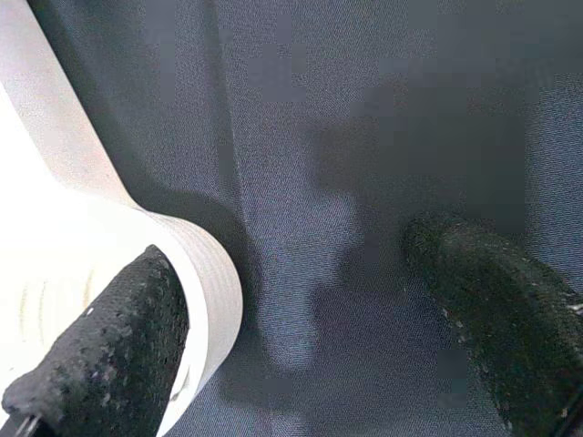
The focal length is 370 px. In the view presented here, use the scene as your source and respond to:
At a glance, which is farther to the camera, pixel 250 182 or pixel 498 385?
pixel 250 182

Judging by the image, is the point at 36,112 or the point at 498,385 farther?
the point at 36,112

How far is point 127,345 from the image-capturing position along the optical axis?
6.1 centimetres

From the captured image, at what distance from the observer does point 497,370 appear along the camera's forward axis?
0.067m

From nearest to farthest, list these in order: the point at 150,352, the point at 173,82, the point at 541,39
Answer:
the point at 150,352, the point at 541,39, the point at 173,82

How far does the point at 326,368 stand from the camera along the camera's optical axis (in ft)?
0.353

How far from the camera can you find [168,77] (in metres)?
0.118

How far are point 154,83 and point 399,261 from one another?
0.094m

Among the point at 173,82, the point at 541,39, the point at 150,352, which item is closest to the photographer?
the point at 150,352

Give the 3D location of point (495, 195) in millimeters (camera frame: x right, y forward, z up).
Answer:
(54, 101, 6)

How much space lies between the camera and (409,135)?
0.343 feet

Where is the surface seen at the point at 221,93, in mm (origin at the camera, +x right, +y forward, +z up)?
(-23, 114, 39)

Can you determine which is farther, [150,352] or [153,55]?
[153,55]

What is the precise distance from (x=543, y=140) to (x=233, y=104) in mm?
88

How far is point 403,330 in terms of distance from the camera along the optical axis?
0.103m

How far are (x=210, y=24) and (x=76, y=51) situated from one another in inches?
1.92

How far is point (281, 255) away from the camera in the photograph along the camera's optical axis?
110 millimetres

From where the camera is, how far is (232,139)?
113mm

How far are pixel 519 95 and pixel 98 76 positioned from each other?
0.128 meters

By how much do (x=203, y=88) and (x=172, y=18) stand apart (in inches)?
0.99

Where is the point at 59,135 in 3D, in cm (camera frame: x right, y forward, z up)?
(-6.6, 10.3, 2.3)

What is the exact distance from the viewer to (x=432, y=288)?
8.6cm

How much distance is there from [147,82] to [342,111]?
0.209 feet
